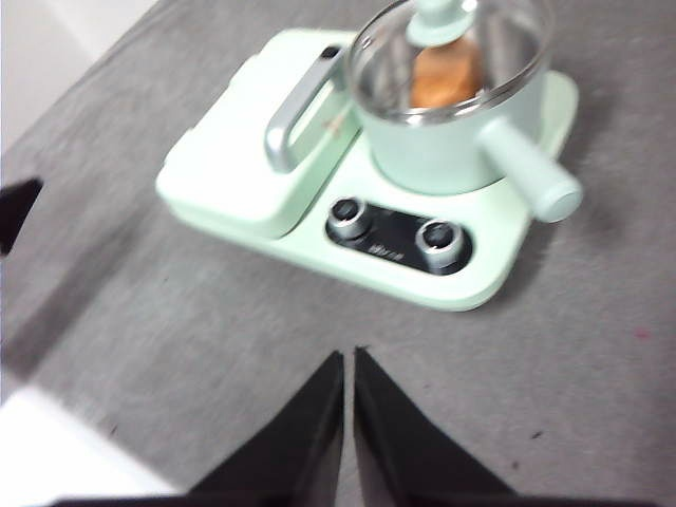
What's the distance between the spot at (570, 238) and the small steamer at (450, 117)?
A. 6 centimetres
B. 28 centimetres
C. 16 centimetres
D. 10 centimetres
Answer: C
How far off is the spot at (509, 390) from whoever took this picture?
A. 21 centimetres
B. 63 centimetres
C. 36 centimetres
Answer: C
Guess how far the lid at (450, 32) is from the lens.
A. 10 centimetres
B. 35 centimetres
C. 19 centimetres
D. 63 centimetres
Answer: B
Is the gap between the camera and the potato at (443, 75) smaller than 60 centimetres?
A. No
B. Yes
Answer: B
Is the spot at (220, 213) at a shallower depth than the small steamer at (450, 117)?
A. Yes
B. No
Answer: B
